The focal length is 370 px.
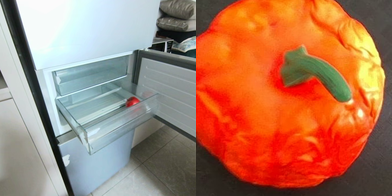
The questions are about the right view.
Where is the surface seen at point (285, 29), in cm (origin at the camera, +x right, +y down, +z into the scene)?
(-0.3, -2.4, 13.8)

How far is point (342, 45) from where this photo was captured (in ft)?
0.450

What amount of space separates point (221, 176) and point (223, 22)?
72mm

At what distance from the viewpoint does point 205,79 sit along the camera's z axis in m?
0.135

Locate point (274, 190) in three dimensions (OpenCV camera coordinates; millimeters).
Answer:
(-9, 43, 170)

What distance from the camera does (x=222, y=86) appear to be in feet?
0.435

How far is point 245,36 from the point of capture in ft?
0.449

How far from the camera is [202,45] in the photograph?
140 mm

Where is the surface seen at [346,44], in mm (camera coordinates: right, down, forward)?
(18, -19, 137)

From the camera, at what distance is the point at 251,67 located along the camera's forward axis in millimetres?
133

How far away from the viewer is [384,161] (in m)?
0.176

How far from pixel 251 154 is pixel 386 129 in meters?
0.077

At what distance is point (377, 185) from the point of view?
0.172 m

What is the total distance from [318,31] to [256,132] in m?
0.043

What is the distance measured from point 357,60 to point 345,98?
27 millimetres

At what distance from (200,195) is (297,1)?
96mm

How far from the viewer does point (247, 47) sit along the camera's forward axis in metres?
0.135
